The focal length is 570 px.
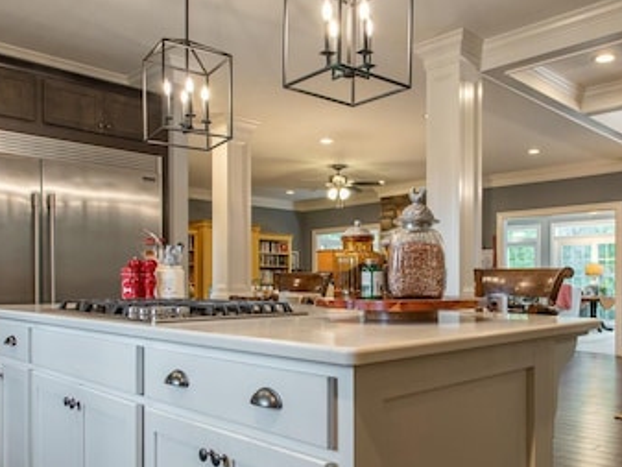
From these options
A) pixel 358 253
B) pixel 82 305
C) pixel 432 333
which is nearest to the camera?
pixel 432 333

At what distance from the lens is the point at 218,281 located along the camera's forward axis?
203 inches

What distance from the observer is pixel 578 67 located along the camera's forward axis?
4.33 meters

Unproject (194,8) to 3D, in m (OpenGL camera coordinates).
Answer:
(-0.64, 1.29, -3.56)

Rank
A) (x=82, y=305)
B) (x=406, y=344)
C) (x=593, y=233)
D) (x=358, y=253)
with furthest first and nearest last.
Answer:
(x=593, y=233)
(x=82, y=305)
(x=358, y=253)
(x=406, y=344)

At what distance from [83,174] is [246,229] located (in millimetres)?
1655

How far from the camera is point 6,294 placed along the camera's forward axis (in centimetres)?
382

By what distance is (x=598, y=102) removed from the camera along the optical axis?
4723 millimetres

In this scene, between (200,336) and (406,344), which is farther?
(200,336)

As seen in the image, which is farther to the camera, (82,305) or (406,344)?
(82,305)

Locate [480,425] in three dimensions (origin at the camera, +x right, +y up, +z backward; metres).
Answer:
(0.38, -0.43, -1.18)

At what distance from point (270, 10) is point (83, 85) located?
157 cm

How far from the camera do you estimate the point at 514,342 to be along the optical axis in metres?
1.26

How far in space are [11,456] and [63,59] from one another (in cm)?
293

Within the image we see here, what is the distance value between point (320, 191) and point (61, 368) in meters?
8.51

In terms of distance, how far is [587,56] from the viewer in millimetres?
4047

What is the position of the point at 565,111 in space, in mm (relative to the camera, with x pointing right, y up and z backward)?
(2227, 1057, -4794)

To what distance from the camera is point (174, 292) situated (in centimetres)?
248

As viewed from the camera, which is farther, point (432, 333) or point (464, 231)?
point (464, 231)

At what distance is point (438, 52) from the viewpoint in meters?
3.76

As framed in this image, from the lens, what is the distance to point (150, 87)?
15.0 feet

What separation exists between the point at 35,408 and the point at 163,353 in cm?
95

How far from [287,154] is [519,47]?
13.2 ft
